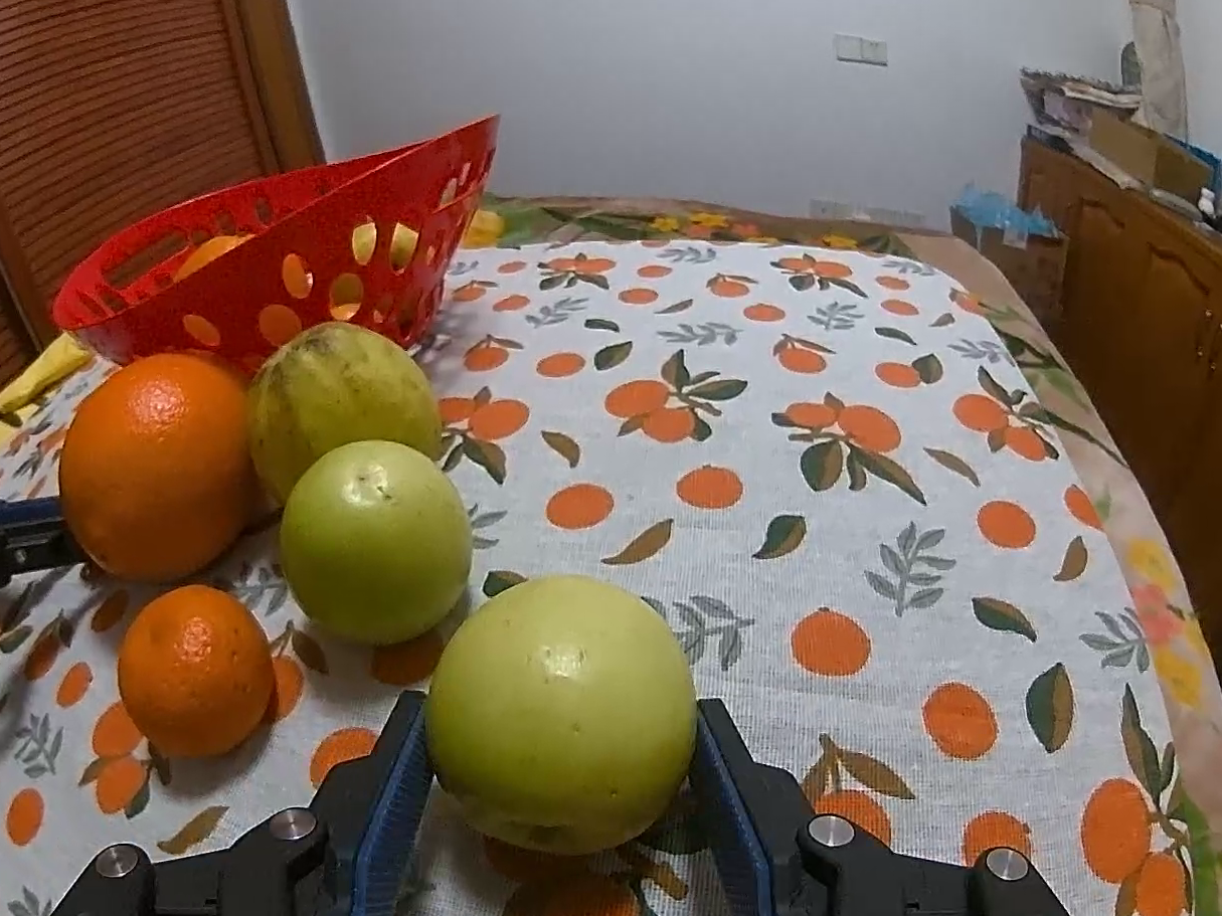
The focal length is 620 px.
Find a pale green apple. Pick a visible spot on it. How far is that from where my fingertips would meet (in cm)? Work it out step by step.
Where the fingertips would meet: at (564, 718), depth ≈ 12.9 cm
Pale green apple: at (562, 712), depth ≈ 9.7 cm
Forward = object depth − fingertip depth = 9.7 − 12.9 = -3.2 cm
Right of the fingertips ≈ -0.1 cm
Down from the fingertips ≈ -1.0 cm
Total distance = √(forward² + right² + down²) = √((-3.2)² + (-0.1)² + (-1.0)²) = 3.4 cm
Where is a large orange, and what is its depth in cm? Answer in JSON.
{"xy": [155, 466], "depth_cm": 15.5}
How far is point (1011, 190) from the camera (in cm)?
143.1
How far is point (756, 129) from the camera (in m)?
1.620
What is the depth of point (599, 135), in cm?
177.3
